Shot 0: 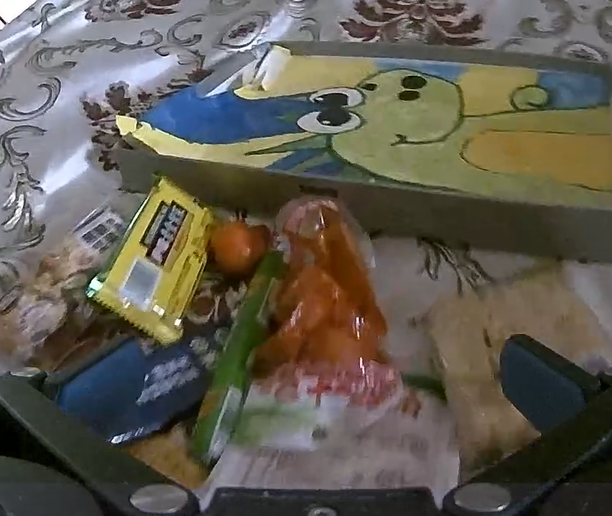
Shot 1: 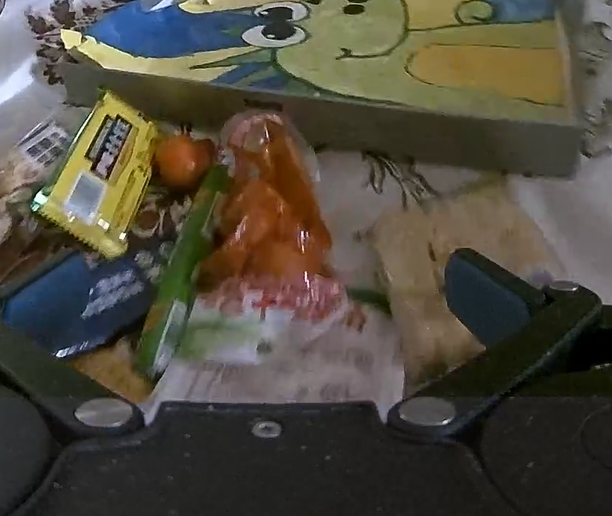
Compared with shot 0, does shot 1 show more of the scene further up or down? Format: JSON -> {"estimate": "down"}
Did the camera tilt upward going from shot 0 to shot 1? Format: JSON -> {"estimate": "no"}
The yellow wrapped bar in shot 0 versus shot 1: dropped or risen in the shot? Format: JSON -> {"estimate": "dropped"}
